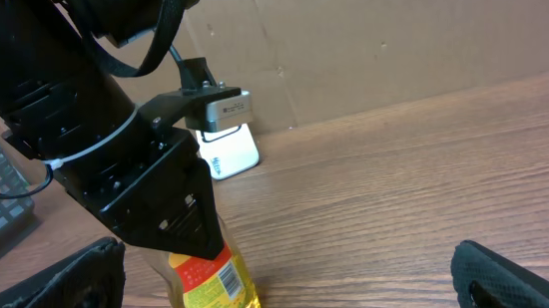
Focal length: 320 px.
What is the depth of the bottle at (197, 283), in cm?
24.2
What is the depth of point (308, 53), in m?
0.587
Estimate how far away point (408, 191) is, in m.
0.380
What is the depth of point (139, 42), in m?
0.634
